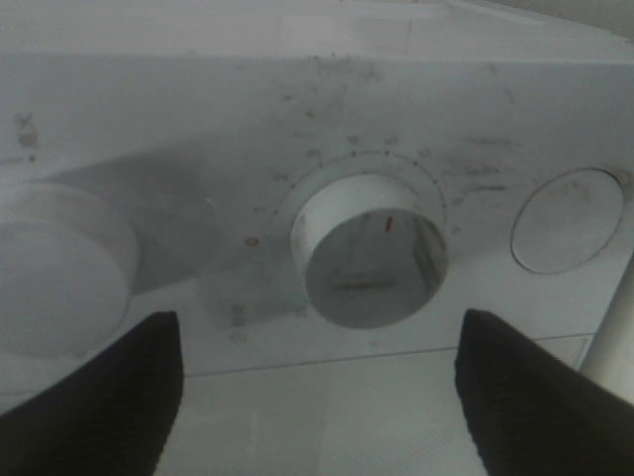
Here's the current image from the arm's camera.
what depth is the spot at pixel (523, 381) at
8.9 cm

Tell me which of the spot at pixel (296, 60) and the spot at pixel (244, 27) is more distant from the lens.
the spot at pixel (244, 27)

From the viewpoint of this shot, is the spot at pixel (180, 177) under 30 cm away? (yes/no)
yes

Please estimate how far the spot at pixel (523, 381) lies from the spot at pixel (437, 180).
5.6 cm

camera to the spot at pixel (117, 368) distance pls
8.9 cm

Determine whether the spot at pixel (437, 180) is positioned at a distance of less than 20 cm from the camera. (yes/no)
yes

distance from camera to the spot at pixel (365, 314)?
12.5 cm

